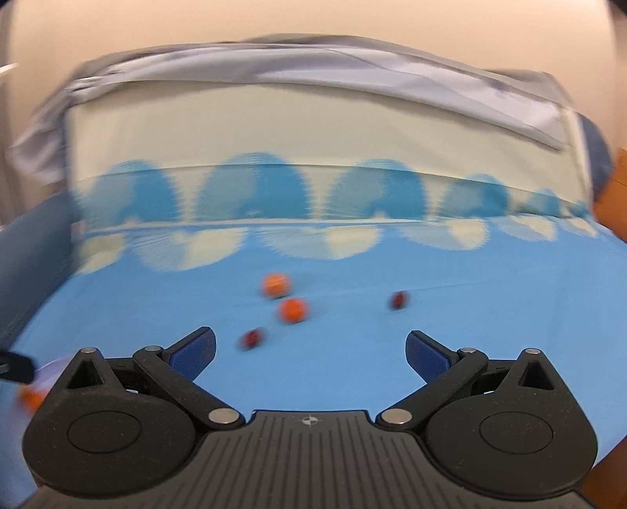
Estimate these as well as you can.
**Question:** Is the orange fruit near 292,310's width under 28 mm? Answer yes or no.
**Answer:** No

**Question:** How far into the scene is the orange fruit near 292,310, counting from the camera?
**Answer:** 410 mm

